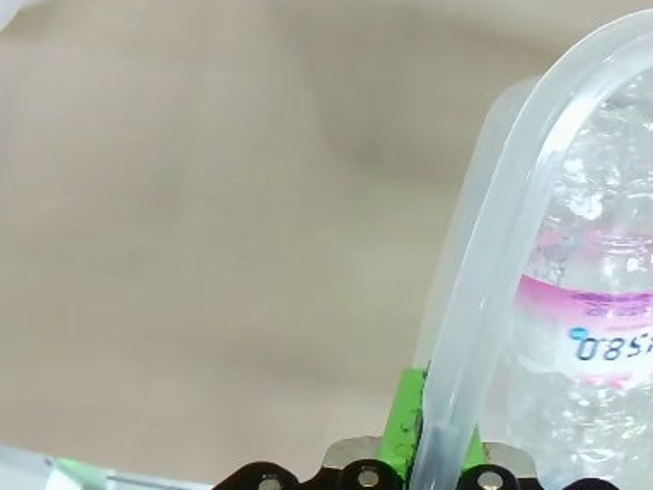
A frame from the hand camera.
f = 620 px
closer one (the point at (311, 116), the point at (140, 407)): The point at (311, 116).
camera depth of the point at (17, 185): 31.8 centimeters.
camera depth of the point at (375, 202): 33.5 centimeters.
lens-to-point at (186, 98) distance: 30.9 centimeters.
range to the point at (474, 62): 31.2 centimeters.
